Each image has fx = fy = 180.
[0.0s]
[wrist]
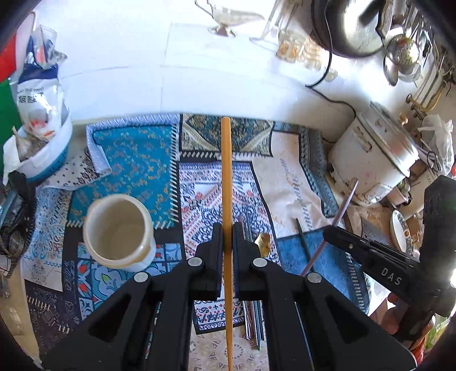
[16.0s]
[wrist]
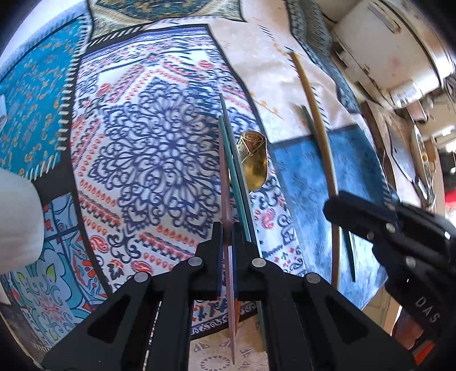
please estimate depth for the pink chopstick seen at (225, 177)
about 12.4 centimeters
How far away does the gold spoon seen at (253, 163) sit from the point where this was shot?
about 13.2 centimeters
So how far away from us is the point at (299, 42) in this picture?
about 22.2 centimeters
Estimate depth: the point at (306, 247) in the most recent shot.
about 15.1 centimeters
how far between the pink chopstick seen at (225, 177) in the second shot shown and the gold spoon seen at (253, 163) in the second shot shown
about 2.5 centimeters
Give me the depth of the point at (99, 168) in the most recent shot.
about 11.2 centimeters
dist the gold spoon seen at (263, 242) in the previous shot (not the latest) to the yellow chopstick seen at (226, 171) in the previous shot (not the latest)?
about 22.5 centimeters
